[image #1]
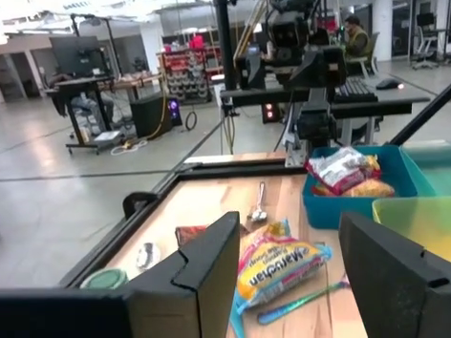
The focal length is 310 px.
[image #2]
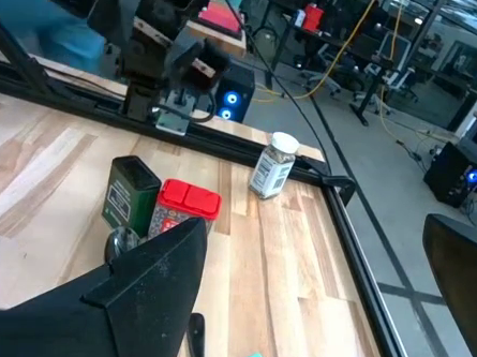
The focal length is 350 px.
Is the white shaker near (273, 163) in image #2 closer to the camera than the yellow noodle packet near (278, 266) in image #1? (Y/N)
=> N
